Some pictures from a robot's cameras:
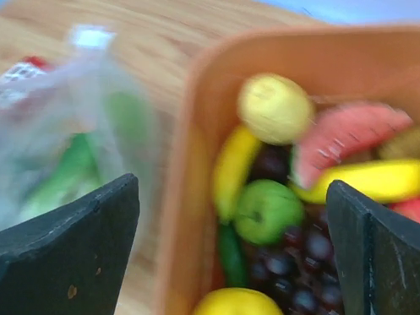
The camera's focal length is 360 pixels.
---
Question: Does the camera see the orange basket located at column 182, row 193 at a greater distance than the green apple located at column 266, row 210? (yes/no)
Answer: no

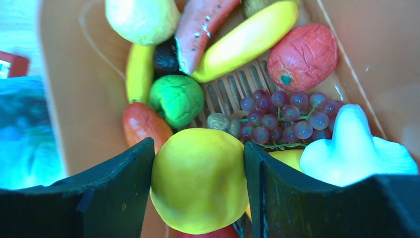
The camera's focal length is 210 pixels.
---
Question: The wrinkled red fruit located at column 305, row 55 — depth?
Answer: 20.8cm

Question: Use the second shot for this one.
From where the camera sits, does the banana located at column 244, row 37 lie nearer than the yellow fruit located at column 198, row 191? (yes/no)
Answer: no

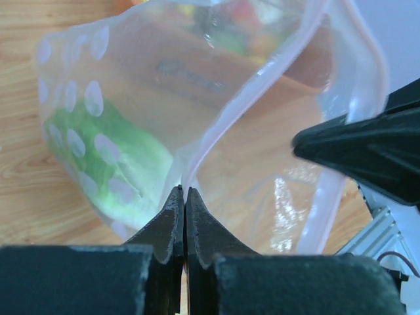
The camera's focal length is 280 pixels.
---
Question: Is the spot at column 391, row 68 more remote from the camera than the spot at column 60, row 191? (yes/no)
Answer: yes

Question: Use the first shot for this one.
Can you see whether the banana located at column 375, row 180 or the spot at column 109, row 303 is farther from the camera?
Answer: the banana located at column 375, row 180

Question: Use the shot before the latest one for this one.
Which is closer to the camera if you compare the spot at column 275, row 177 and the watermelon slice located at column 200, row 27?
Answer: the spot at column 275, row 177

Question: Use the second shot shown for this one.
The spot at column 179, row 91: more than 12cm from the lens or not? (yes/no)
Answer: yes

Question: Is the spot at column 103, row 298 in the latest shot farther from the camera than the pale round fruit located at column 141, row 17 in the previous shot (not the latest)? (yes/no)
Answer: no

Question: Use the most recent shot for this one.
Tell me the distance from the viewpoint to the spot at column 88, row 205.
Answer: 39.7cm

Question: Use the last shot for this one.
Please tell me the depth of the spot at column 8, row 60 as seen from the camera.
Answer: 39.2cm

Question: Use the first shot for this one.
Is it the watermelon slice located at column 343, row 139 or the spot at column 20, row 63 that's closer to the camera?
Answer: the watermelon slice located at column 343, row 139

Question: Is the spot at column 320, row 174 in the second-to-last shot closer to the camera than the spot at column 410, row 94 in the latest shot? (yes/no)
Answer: no

